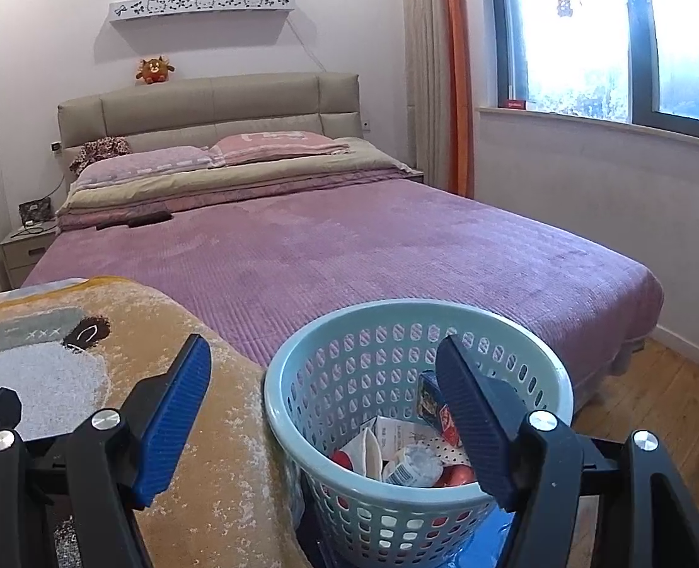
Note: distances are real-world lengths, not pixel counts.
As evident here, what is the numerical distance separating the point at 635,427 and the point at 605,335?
52.4 centimetres

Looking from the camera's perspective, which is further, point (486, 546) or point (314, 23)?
point (314, 23)

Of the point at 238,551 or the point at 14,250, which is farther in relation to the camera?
the point at 14,250

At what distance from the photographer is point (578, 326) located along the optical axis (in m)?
0.73

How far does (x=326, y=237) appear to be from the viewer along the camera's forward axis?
114.9 centimetres

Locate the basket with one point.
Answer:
(416, 443)

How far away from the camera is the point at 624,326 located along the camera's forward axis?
0.87 m

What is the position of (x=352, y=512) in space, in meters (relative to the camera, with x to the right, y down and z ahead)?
(0.004, 0.180, 0.268)

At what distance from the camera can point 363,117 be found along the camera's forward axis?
2543 millimetres

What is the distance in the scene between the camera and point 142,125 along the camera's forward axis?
1.80 meters

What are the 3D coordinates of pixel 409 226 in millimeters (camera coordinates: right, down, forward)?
(196, -187, 1252)

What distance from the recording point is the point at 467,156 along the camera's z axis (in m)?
2.27

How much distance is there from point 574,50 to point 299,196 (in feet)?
5.32

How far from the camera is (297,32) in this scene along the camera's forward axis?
7.018 feet

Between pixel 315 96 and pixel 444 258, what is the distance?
67.04 inches

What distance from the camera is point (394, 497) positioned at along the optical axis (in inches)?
8.34

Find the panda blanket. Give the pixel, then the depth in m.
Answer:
[202, 468], 0.210 m

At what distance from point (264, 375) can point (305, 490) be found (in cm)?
12.3

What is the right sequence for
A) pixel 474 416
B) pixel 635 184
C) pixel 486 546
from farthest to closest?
pixel 635 184 > pixel 486 546 > pixel 474 416
